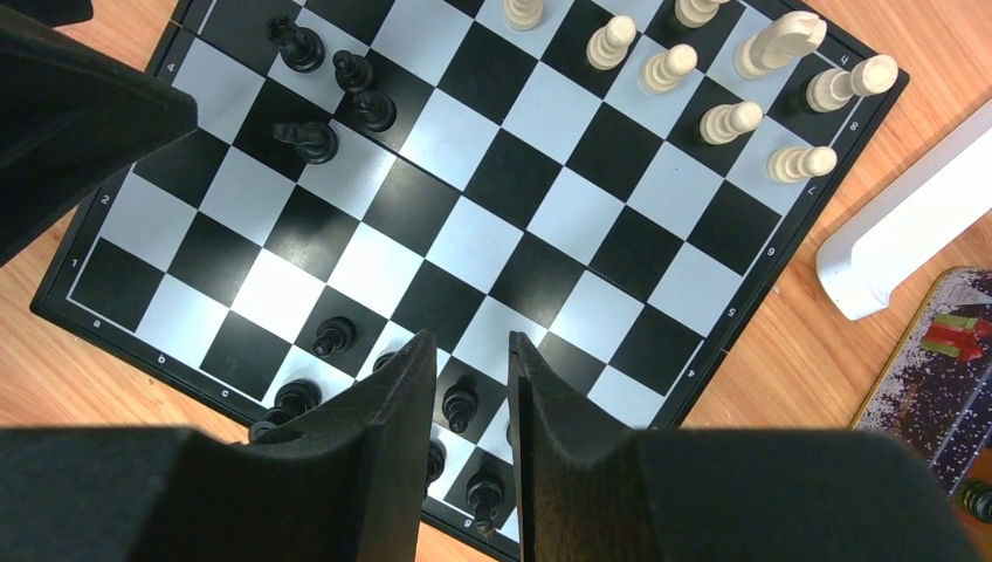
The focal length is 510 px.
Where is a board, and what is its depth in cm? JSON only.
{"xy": [542, 213], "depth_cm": 21.8}
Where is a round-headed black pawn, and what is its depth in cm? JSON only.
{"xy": [352, 69], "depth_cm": 19.2}
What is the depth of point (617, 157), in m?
0.21
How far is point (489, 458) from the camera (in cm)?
23.2
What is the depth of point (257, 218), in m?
0.22
